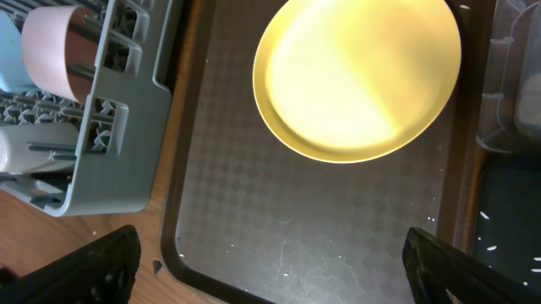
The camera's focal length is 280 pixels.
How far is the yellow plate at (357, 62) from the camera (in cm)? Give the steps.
Actual size ≈ 18.4 cm
Edges: (253, 81), (455, 81)
Apparent size = 455 − 253 = 202 px
Distance = focal length × actual size / apparent size = 280 × 18.4 / 202 = 25.5 cm
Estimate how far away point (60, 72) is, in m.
0.30
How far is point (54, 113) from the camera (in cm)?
44.8
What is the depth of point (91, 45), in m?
0.31
